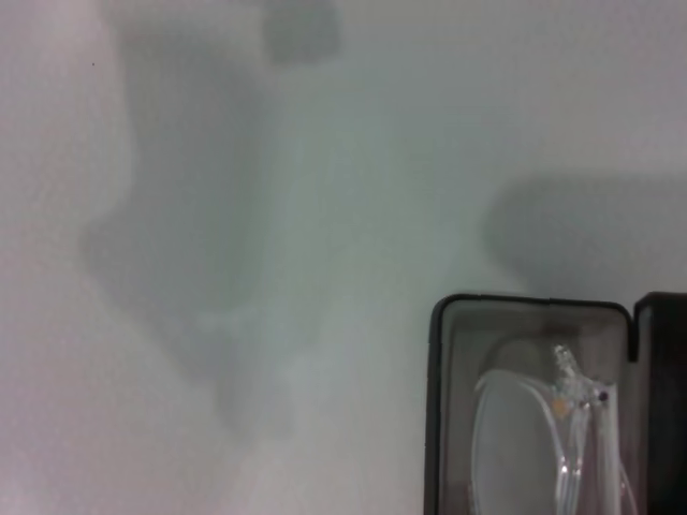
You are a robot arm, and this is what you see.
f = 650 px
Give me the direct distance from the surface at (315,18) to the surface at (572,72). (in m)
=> 0.103 m
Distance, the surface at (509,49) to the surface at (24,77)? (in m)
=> 0.181 m
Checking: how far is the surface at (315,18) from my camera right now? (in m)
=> 0.248 m
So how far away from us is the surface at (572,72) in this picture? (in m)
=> 0.257 m
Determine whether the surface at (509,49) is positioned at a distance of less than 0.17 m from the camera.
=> no
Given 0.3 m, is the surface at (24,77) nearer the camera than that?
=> yes
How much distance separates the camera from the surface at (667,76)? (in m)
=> 0.262 m
